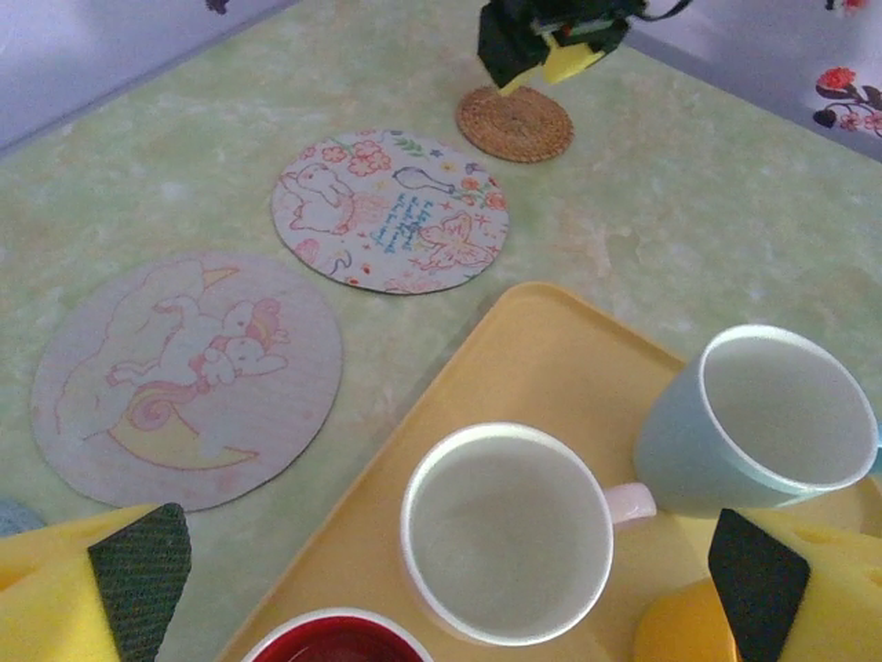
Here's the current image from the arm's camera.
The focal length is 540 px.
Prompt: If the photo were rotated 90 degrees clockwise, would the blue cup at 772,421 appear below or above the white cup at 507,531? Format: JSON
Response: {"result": "below"}

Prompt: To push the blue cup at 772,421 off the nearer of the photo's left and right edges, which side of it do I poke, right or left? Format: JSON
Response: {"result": "left"}

